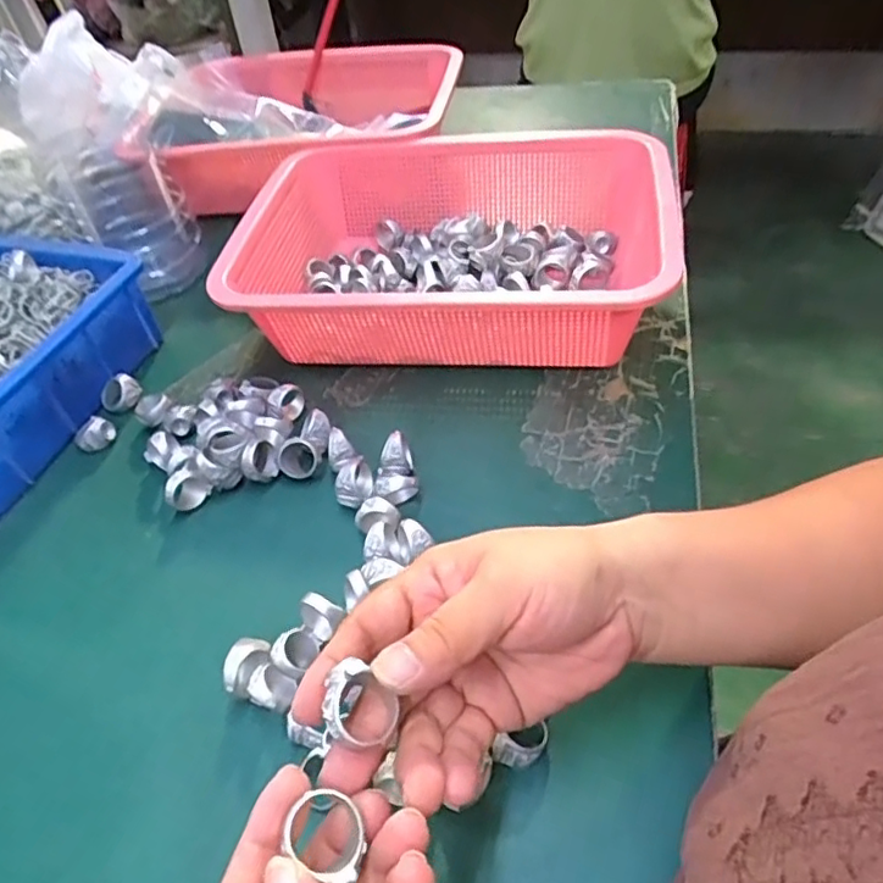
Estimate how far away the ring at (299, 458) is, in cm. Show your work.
Edges: (277, 458), (320, 458)
Physical span ~ 2.7 cm
Span in the image = 320 - 277 = 43 px
Focal length ~ 690 px
Distance from the camera = focal length * physical span / span in the image = 690 * 2.7 / 43 = 43.3 cm
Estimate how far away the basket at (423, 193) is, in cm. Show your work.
Edges: (209, 270), (685, 270)
Physical span ~ 35.3 cm
Span in the image = 685 - 209 = 476 px
Distance from the camera = focal length * physical span / span in the image = 690 * 35.3 / 476 = 51.2 cm
